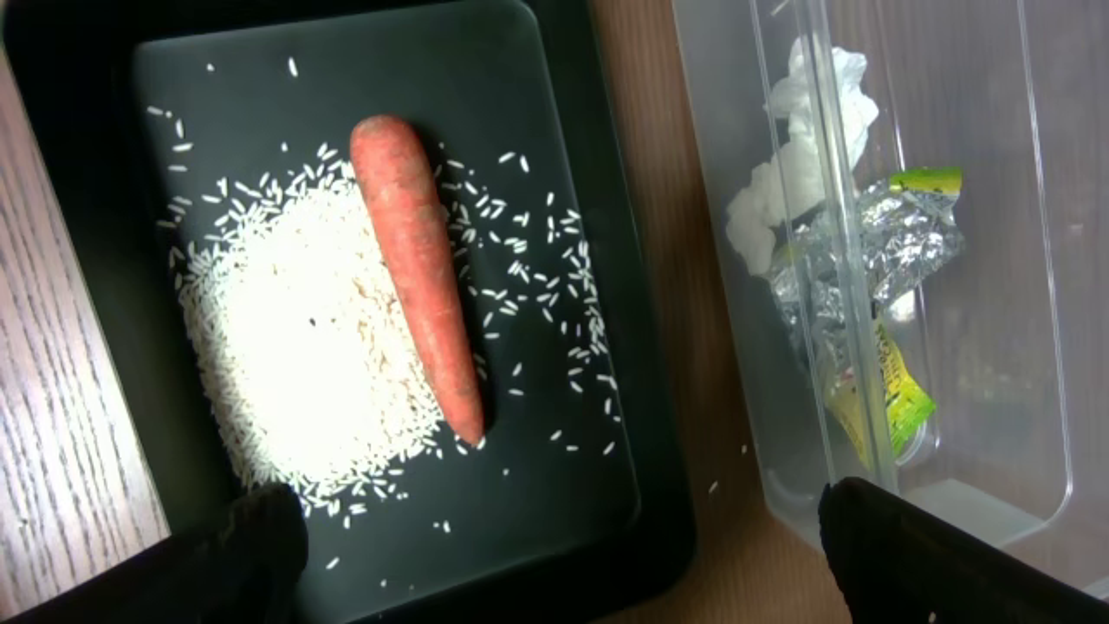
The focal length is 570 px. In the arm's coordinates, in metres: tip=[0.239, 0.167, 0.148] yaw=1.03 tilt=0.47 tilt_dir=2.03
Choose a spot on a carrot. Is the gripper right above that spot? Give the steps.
Carrot: at (387, 153)
Going straight down, the gripper lands at: (466, 373)
Offset right in the image ≈ -0.030 m
Offset up in the image ≈ 0.086 m
Image right, in the arm's axes = (cos(yaw), sin(yaw)) = (cos(1.03), sin(1.03)) = (0.515, 0.857)
Image up, in the arm's axes = (-sin(yaw), cos(yaw)) = (-0.857, 0.515)
Move = offset right · image right + offset up · image up = -0.030 · (0.515, 0.857) + 0.086 · (-0.857, 0.515) = (-0.089, 0.019) m
Goal = tip + move = (0.239, 0.167) + (-0.089, 0.019) = (0.150, 0.186) m
Length of the move = √((-0.089)² + 0.019²) = 0.091 m
Lined up (within 0.02 m)? 0.091 ≥ 0.02, so no
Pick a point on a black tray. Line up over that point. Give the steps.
Black tray: at (567, 545)
Going straight down, the gripper lands at: (466, 373)
Offset right in the image ≈ 0.049 m
Offset up in the image ≈ -0.087 m
Image right, in the arm's axes = (cos(yaw), sin(yaw)) = (cos(1.03), sin(1.03)) = (0.515, 0.857)
Image up, in the arm's axes = (-sin(yaw), cos(yaw)) = (-0.857, 0.515)
Move = offset right · image right + offset up · image up = 0.049 · (0.515, 0.857) + (-0.087) · (-0.857, 0.515) = (0.100, -0.003) m
Goal = tip + move = (0.239, 0.167) + (0.100, -0.003) = (0.339, 0.164) m
Length of the move = √(0.100² + (-0.003)²) = 0.100 m
Lined up to begin with (within 0.02 m)? 0.100 ≥ 0.02, so no
